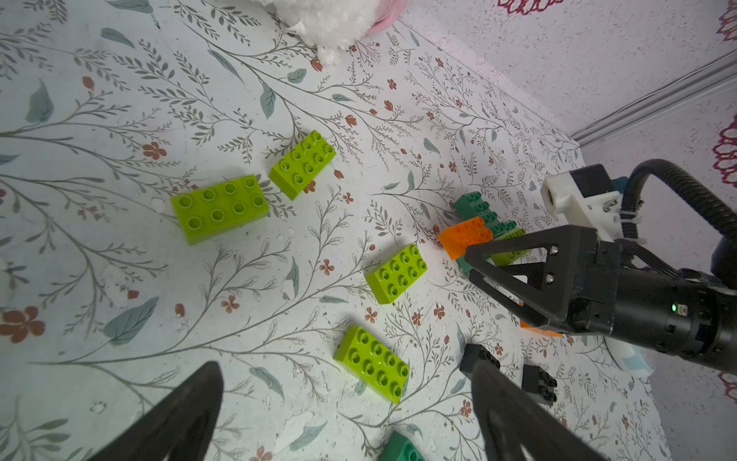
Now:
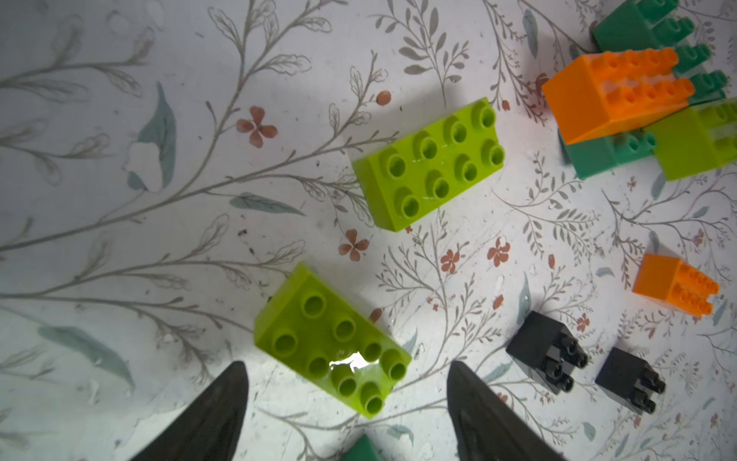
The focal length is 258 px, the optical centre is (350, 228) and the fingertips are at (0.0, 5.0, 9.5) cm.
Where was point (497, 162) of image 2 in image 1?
[424, 267]
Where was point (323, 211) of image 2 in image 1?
[355, 300]
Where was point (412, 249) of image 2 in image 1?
[397, 314]
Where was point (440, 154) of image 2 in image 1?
[401, 267]
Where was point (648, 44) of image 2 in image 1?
[473, 214]
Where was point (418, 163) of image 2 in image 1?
[394, 272]
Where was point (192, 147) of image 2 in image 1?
[304, 278]
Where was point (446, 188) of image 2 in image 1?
[406, 281]
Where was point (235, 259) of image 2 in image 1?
[323, 327]
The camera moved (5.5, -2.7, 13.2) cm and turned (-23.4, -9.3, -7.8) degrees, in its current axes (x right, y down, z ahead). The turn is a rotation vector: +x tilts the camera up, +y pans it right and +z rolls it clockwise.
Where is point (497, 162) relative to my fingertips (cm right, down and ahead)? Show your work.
In image 1: (424, 267)
Lens distortion: small
With the camera's turn undone = (424, 267) rotated by (23.4, 9.3, 7.8) degrees = (475, 173)
Parallax in x = 475 - 497 = -22 px
Pixels from centre = 475 - 350 = 125 px
Depth = (focal length * move right - pixels from centre * move ahead) / parallax = (258 * 5.5 - 125 * 13.2) / (-22) = (1419 - 1650) / (-22) = -231 / (-22) = 10.5 cm
Right of the camera ~ 6.0 cm
Down from the camera ~ -2.5 cm
From the fingertips = (right, down, depth) - fingertips = (6.0, -2.5, 10.5) - (0.0, 5.0, 9.5) = (6.0, -7.5, 1.0) cm
Would closing now pinch that exact spot? no
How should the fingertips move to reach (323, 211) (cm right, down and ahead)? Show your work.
In image 1: (355, 300)
Lens distortion: small
With the camera's turn undone = (355, 300) rotated by (23.4, 9.3, 7.8) degrees = (395, 196)
Parallax in x = 395 - 323 = 72 px
Pixels from centre = 395 - 350 = 45 px
Depth = (focal length * move right - pixels from centre * move ahead) / parallax = (258 * 5.5 - 45 * 13.2) / 72 = (1419 - 594) / 72 = 825 / 72 = 11.5 cm
Right of the camera = (x - centre x) * depth / focal length = (323 - 350) * 11.5 / 258 = -1.2 cm
Down from the camera = (y - centre y) * depth / focal length = (211 - 228) * 11.5 / 258 = -0.8 cm
From the fingertips = (right, down, depth) - fingertips = (-1.2, -0.8, 11.5) - (0.0, 5.0, 9.5) = (-1.2, -5.8, 2.0) cm
Would closing now pinch that exact spot? no
